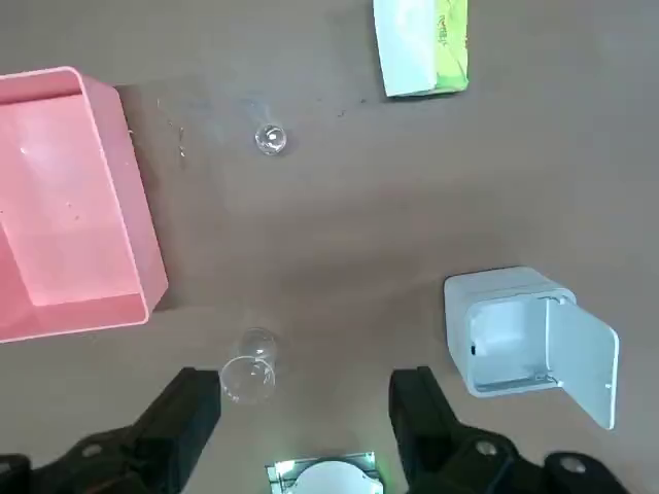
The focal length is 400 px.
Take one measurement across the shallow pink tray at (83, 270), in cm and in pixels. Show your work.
Physical size ≈ 32.3 cm
Edge pixels: (83, 76), (83, 330)
Size in the image = 330 - 76 = 254 px
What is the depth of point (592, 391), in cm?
47.4
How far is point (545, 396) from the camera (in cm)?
70.1
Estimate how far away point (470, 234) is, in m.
0.612
